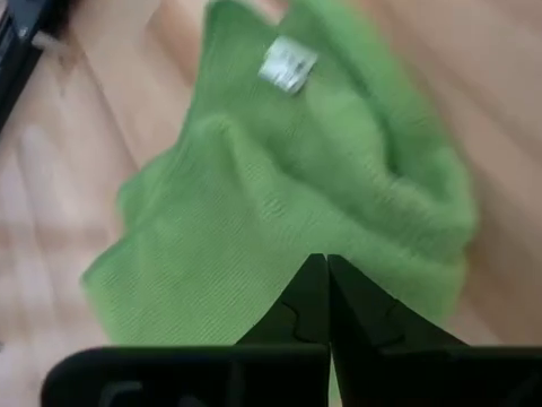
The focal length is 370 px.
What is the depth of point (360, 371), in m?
0.069
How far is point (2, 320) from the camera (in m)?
0.335
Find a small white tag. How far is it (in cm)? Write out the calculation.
Pixel: (290, 58)
Edges: (277, 85), (298, 43)
Size in the image = sqrt((298 - 277)^2 + (85 - 43)^2) = 47 px
Physical size ≈ 2.2 cm
Depth = focal length * physical size / size in the image = 370 * 2.2 / 47 = 17.3 cm
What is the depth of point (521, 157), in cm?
12.7
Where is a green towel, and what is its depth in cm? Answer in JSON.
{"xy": [313, 171], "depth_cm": 15.7}
